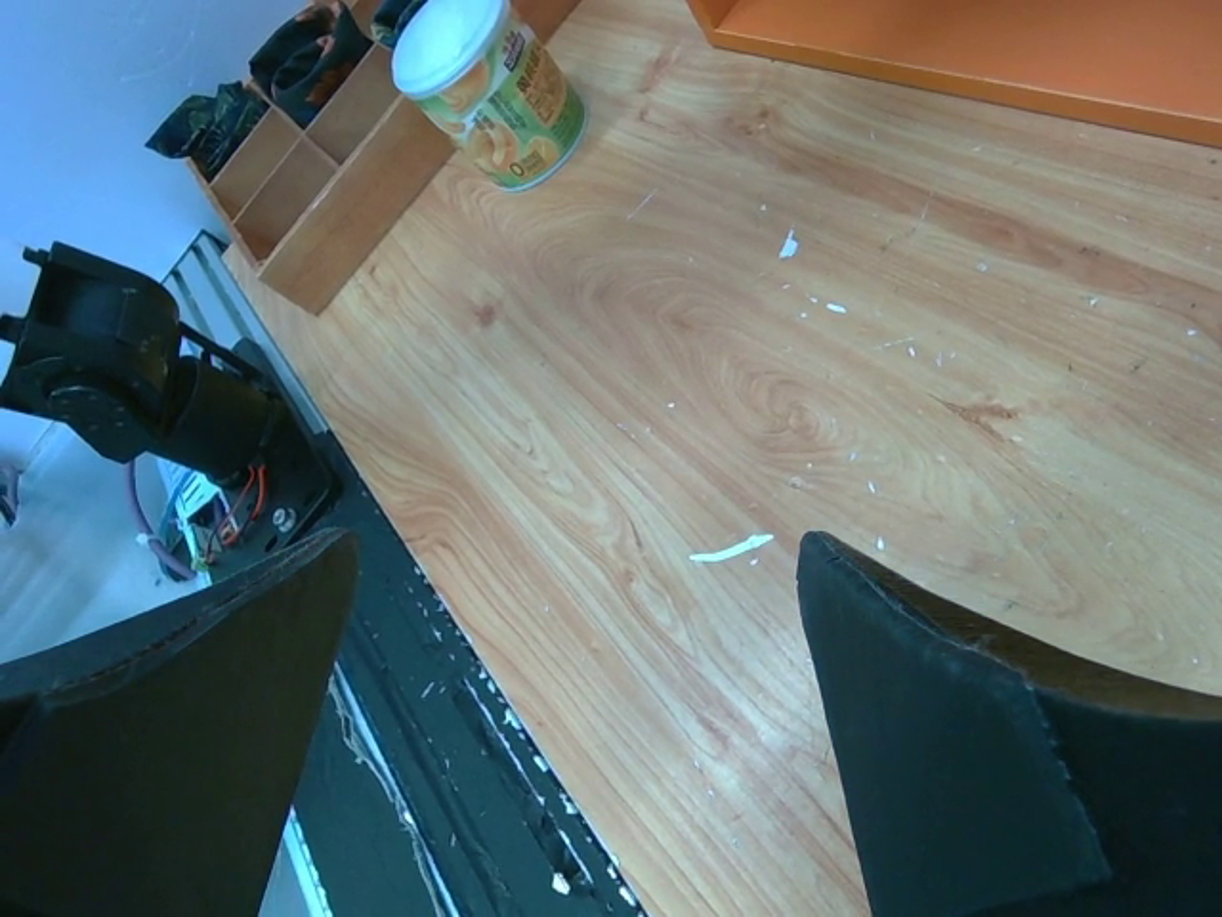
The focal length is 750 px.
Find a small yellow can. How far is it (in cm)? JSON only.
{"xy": [472, 65], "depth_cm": 37.3}
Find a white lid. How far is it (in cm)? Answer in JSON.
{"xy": [447, 37], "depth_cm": 37.8}
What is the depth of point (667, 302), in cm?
34.9
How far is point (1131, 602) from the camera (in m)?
0.211
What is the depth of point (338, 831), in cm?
32.8
